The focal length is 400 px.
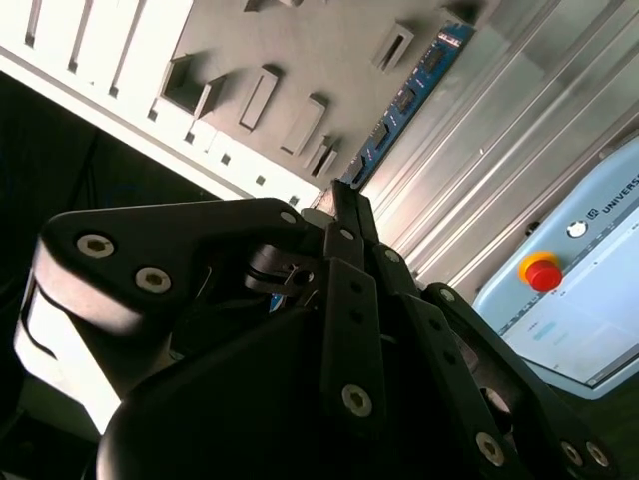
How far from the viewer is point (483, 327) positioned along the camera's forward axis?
117 mm

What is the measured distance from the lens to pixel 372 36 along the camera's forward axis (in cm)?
32.0

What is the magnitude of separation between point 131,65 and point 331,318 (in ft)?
1.196

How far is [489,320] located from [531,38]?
10.43 inches

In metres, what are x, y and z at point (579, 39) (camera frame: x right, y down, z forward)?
(0.210, -0.158, 0.314)

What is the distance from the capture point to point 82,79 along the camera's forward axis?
14.34 inches

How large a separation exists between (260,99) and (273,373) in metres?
0.312

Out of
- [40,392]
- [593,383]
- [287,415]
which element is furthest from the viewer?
[40,392]

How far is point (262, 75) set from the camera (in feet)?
1.088

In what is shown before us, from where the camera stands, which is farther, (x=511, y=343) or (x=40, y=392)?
(x=40, y=392)

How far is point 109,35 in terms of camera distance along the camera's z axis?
1.124ft

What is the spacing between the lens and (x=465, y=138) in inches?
14.24

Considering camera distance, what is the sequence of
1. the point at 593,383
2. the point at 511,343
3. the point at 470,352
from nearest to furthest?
the point at 470,352, the point at 511,343, the point at 593,383

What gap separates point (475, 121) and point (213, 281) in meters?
0.322

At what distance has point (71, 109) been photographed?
0.378 meters

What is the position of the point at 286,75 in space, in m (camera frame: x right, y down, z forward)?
(-0.028, -0.139, 0.341)

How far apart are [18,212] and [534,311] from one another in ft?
5.347

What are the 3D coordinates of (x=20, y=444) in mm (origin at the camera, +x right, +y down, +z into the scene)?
(-1515, 1055, 1992)

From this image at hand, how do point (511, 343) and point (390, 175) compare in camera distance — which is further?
point (511, 343)

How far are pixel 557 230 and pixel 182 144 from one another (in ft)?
1.188

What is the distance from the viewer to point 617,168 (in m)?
0.321

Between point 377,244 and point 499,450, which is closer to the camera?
point 499,450

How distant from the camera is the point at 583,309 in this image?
408 mm
